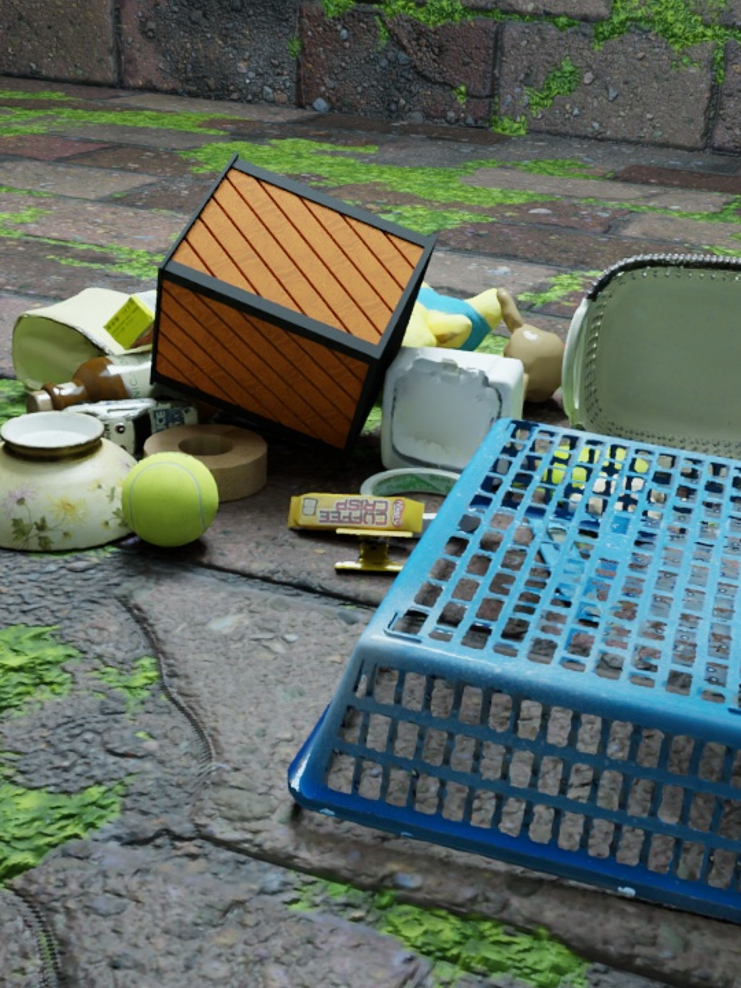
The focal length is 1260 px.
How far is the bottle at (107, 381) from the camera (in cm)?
104.2
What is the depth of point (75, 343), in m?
1.099
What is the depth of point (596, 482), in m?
0.931
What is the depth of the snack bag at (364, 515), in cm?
89.4
